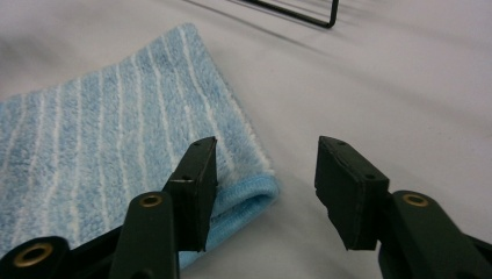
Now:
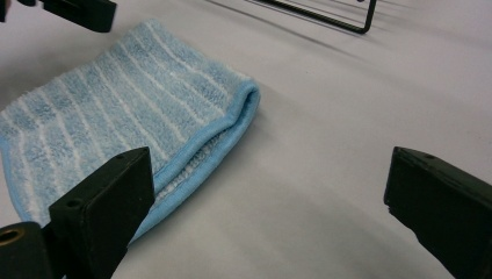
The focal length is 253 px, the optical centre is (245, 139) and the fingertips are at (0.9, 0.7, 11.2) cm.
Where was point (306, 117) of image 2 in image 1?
[272, 119]
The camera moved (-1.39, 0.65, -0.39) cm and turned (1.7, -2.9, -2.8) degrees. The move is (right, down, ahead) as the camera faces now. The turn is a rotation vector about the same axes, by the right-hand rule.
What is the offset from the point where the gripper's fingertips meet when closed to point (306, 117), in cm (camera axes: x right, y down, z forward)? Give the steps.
In image 1: (272, 119)
Lens distortion: small
Without the rotation = (272, 119) rotated by (-1.7, 2.9, 2.8) degrees = (286, 128)
Disparity in x = 286 - 306 = -20 px
Pixels from centre = 286 - 245 = 41 px
Depth = (focal length * move right - pixels from centre * move ahead) / disparity = (253 * (-1.39) - 41 * (-0.39)) / (-20) = (-351.67 - (-15.99)) / (-20) = -335.68 / (-20) = 16.8 cm
Right of the camera = (x - centre x) * depth / focal length = (306 - 245) * 16.8 / 253 = 4.1 cm
Down from the camera = (y - centre y) * depth / focal length = (117 - 139) * 16.8 / 253 = -1.5 cm
From the fingertips = (right, down, depth) - fingertips = (4.1, -1.5, 16.8) - (0.9, 0.7, 11.2) = (3.2, -2.2, 5.6) cm
Would closing now pinch that exact spot? no
